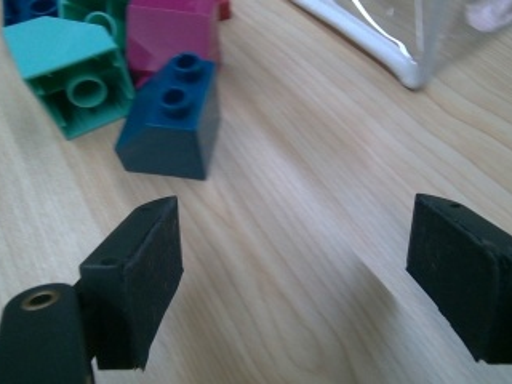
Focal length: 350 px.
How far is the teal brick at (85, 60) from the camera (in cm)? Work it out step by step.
Real size ≈ 3.2 cm
Opposite edges: (31, 88), (117, 45)
Size in the image = √((117 - 31)² + (88 - 45)²) = 96 px
Distance from the camera = focal length · real size / size in the image = 350 · 3.2 / 96 = 11.7 cm
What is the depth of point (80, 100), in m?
0.128
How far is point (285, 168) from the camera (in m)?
0.134
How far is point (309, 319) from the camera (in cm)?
10.7
